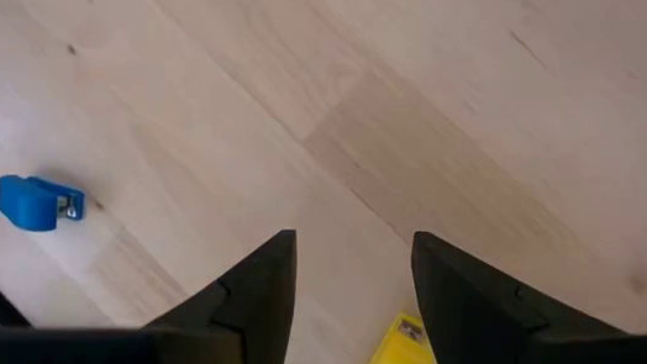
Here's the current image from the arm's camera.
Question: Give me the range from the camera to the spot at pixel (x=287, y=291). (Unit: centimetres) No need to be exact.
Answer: ~9 centimetres.

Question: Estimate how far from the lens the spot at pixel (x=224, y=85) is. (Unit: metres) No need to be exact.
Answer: ~0.17 metres.

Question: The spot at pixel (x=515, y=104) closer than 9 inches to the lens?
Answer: Yes.

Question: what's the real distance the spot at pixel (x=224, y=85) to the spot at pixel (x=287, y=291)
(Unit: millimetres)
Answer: ~111 millimetres.

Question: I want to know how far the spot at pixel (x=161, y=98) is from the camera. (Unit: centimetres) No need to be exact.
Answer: ~18 centimetres.

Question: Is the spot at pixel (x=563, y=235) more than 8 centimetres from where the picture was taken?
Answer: Yes.

